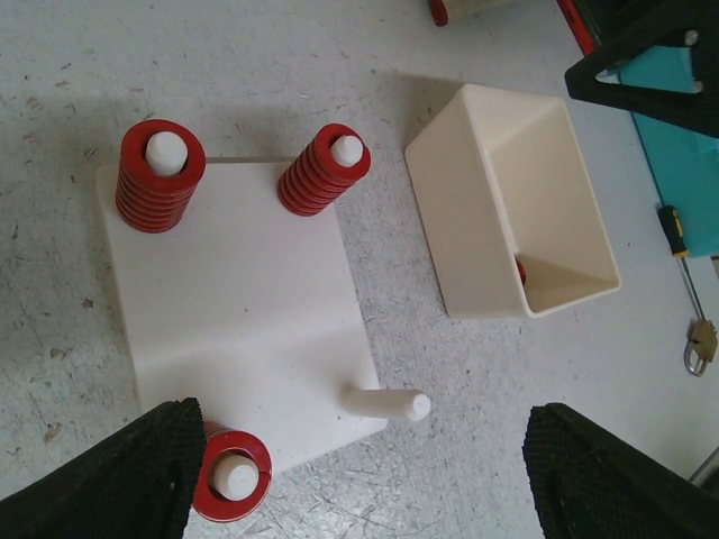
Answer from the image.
**Does the red spring at pixel (151, 201) measure less than 6 cm from side to side? Answer yes or no.**
yes

